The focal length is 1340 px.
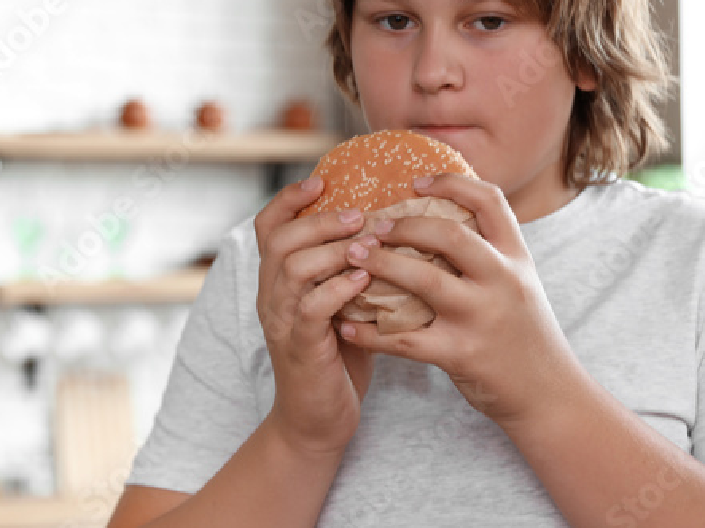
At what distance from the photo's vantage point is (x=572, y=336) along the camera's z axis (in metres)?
0.99

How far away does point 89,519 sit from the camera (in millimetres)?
4222

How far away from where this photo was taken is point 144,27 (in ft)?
16.1

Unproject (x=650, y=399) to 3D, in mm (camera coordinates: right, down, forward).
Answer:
(212, 97, 943)

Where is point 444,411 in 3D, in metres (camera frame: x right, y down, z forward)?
(0.07, 0.11, 0.99)

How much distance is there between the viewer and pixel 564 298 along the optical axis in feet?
3.37

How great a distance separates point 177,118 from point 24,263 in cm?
75

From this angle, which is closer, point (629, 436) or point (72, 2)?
point (629, 436)

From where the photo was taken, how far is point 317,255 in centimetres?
87

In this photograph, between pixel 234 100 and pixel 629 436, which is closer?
pixel 629 436

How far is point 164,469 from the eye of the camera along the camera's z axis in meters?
1.05

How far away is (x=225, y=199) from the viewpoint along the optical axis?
4.92 meters

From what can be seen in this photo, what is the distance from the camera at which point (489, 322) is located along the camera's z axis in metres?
0.83

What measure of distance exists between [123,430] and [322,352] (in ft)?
12.8

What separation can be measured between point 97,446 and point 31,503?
1.19 ft

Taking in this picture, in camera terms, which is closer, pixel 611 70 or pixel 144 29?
pixel 611 70

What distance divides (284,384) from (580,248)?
292 millimetres

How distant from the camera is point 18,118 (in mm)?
4755

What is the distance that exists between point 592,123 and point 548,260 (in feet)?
0.51

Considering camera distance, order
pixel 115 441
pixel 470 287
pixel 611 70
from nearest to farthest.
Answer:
pixel 470 287 → pixel 611 70 → pixel 115 441

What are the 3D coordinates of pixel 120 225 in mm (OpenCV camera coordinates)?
(-805, -136, 4785)

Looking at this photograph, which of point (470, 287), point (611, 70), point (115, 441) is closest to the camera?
point (470, 287)

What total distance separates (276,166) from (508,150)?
401cm
